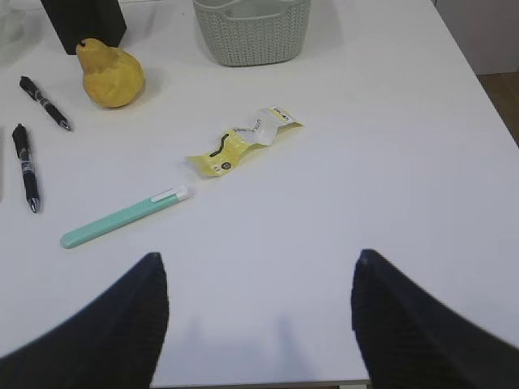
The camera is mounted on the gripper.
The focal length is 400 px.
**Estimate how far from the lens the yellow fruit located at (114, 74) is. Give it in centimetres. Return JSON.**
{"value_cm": 47.1}

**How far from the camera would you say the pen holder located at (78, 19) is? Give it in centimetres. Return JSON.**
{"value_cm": 54.6}

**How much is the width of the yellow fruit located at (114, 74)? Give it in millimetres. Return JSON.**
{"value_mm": 67}

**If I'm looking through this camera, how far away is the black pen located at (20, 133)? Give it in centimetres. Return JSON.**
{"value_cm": 47.5}

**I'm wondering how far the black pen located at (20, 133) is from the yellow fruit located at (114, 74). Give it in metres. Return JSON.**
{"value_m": 0.131}

